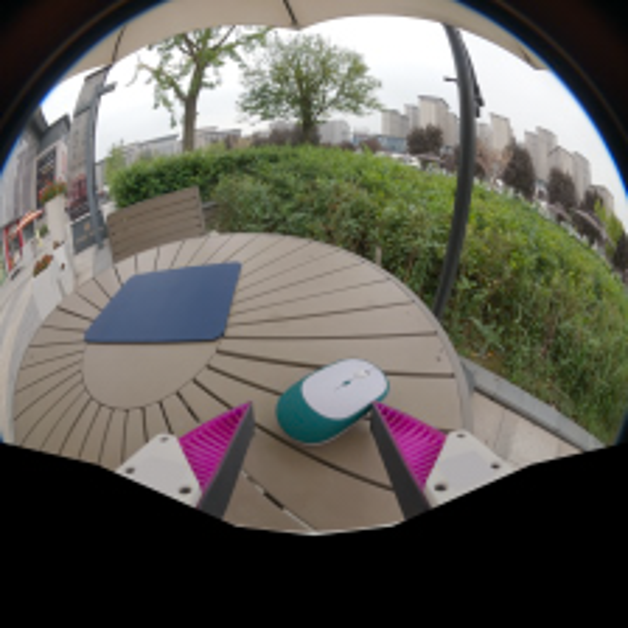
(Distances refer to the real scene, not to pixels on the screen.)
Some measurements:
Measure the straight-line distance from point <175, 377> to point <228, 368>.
~62 millimetres
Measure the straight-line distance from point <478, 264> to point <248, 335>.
~1368 millimetres
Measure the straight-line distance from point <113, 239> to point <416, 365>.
~1173 millimetres
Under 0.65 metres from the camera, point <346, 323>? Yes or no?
yes
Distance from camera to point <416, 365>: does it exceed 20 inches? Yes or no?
no
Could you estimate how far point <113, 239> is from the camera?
Roughly 754 millimetres from the viewpoint.
